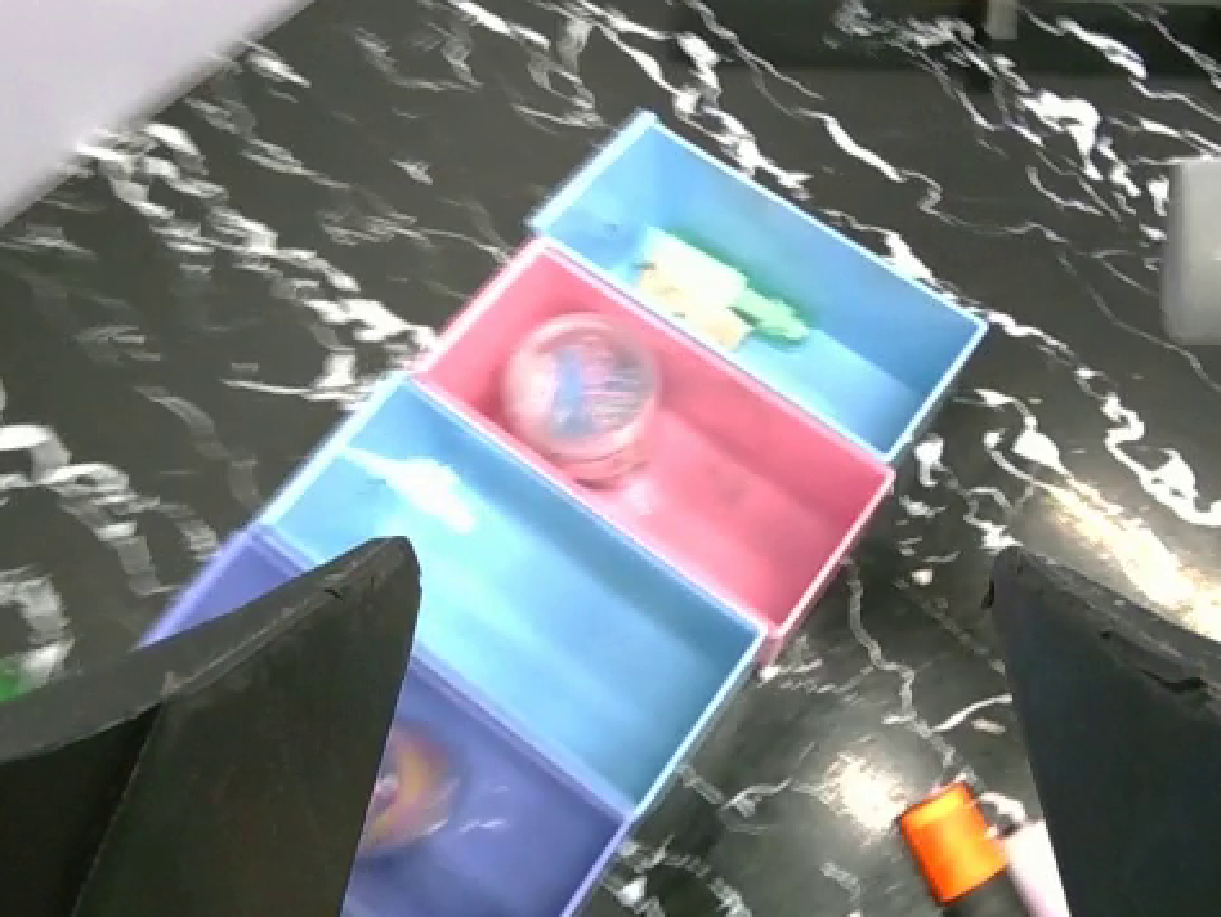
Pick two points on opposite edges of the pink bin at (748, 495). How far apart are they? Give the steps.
True size ~ 18.0 cm
Edges: (474, 299), (833, 568)
Size in the image = sqrt((833 - 474)**2 + (568 - 299)**2) = 449 px
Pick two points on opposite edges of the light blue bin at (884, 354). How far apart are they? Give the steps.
True size ~ 18.1 cm
Edges: (581, 168), (943, 396)
Size in the image = sqrt((943 - 581)**2 + (396 - 168)**2) = 428 px
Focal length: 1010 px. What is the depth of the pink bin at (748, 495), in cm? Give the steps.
Depth = focal length * true size / size in the image = 1010 * 18.0 / 449 = 40.5 cm
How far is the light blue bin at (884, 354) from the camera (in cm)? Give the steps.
Depth = focal length * true size / size in the image = 1010 * 18.1 / 428 = 42.7 cm
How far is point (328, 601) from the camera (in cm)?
11.7
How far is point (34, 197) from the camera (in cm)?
48.9
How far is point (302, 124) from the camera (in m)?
0.507
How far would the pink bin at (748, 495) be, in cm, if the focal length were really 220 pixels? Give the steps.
Depth = focal length * true size / size in the image = 220 * 18.0 / 449 = 8.8 cm
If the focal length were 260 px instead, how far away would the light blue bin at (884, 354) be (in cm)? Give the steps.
Depth = focal length * true size / size in the image = 260 * 18.1 / 428 = 11.0 cm
